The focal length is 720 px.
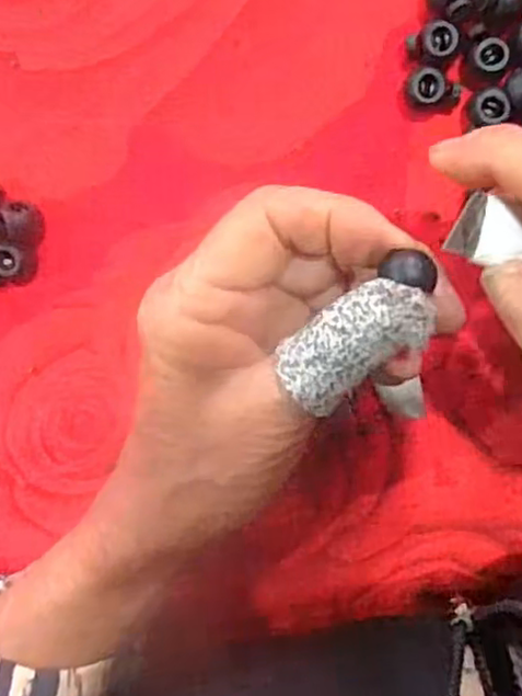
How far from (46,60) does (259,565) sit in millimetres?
208

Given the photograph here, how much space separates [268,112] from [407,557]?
173 millimetres

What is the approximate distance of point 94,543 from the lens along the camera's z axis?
235 mm

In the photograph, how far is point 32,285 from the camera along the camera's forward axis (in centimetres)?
27.8

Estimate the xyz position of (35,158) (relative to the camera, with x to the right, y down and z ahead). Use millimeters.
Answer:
(-84, -71, 268)

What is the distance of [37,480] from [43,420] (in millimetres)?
24

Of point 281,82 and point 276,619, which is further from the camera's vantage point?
point 276,619

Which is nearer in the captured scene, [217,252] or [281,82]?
[217,252]

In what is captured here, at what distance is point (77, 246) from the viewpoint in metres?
0.28

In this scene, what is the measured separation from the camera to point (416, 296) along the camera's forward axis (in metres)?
0.18

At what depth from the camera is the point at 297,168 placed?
26.1 cm

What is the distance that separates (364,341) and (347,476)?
10.2cm

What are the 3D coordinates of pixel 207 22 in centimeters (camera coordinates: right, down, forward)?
(-2.0, -11.8, 25.2)

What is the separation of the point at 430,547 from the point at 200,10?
21.5 cm

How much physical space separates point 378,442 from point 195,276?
0.11m

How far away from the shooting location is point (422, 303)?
18.1 centimetres

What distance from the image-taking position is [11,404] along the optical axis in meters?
0.29

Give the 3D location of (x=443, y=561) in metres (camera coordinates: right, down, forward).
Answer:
(0.068, 0.078, 0.272)

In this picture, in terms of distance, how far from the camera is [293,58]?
25.1cm

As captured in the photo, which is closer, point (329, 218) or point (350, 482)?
point (329, 218)

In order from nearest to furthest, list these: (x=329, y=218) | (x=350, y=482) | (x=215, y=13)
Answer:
(x=329, y=218)
(x=215, y=13)
(x=350, y=482)

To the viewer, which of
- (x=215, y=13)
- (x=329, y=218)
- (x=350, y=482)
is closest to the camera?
(x=329, y=218)

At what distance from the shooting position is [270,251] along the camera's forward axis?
0.20 metres
